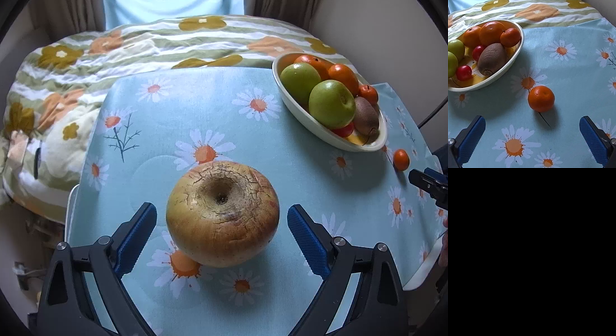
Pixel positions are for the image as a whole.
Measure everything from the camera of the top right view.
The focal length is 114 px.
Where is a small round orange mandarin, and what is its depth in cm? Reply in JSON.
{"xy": [541, 98], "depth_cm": 14.1}
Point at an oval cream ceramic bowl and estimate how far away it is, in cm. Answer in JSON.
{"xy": [519, 48], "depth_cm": 18.0}
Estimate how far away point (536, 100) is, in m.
0.142
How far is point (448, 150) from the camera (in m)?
0.052
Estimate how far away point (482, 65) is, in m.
0.167
